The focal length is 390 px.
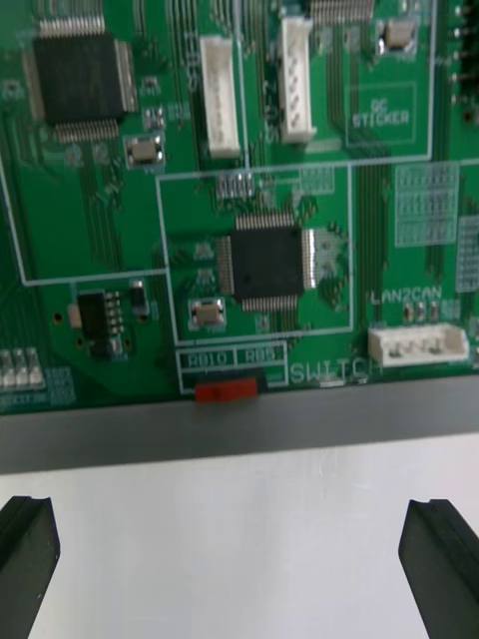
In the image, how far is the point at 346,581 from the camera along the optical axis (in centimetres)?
24.7

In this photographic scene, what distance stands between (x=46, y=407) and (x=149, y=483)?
0.187 metres

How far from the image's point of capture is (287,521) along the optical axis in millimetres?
237

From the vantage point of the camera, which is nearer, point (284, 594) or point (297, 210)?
point (297, 210)

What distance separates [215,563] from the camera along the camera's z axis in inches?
9.55

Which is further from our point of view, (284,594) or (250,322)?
(284,594)

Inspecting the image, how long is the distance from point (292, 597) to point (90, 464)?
249 millimetres

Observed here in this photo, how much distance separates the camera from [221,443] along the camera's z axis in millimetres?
63

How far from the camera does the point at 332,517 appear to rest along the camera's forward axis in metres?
0.237

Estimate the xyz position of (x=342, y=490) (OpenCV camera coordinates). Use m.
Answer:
(0.065, 0.102, 0.233)

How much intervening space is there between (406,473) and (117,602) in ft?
0.651

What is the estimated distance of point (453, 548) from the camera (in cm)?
7.9

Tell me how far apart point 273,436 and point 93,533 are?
22.5 centimetres

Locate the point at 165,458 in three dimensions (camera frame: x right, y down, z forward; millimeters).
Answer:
(-11, 22, 63)

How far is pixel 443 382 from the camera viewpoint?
6.1cm

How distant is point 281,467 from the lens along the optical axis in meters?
0.227

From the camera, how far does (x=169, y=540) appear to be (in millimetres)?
239

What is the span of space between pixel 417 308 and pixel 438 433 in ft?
0.073

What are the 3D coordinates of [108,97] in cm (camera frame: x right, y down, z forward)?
(-1.6, -2.8, 4.9)

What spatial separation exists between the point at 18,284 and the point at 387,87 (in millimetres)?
57

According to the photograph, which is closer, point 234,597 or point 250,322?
point 250,322
